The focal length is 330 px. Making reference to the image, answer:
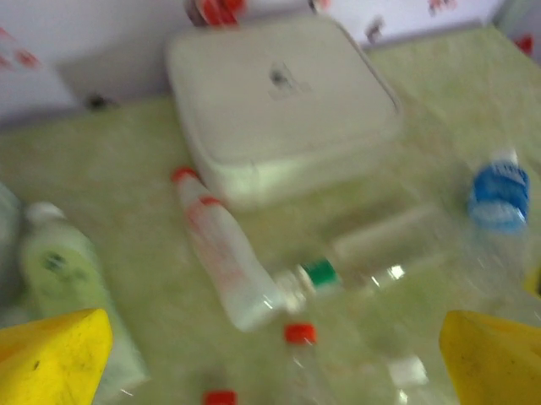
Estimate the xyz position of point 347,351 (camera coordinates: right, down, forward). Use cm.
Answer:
(8.0, 15.7, 34.8)

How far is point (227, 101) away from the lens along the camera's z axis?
1.256ft

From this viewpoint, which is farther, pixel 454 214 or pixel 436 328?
pixel 454 214

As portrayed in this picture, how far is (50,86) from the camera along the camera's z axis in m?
0.45

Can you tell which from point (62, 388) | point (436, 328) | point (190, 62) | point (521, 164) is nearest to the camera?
point (62, 388)

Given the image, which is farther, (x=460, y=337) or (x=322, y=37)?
(x=322, y=37)

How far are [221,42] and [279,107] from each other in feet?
0.43

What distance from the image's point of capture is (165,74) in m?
0.51

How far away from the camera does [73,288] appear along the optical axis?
0.988 ft

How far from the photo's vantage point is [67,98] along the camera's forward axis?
47.4 centimetres

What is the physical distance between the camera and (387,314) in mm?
370

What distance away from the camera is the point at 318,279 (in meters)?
0.33

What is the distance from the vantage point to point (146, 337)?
0.34 metres

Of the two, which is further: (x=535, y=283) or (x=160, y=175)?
(x=160, y=175)

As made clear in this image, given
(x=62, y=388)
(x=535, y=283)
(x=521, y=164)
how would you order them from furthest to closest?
(x=521, y=164) → (x=535, y=283) → (x=62, y=388)

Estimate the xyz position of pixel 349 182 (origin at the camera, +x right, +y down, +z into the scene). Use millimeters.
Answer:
(108, -27, 454)

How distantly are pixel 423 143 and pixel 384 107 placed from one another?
0.14m

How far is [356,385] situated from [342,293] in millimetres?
93

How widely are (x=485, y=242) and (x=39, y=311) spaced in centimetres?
51.4

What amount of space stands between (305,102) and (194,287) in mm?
248

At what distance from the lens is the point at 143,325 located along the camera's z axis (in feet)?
1.13

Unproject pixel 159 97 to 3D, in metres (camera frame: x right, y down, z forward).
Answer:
(-0.169, -0.160, 0.503)
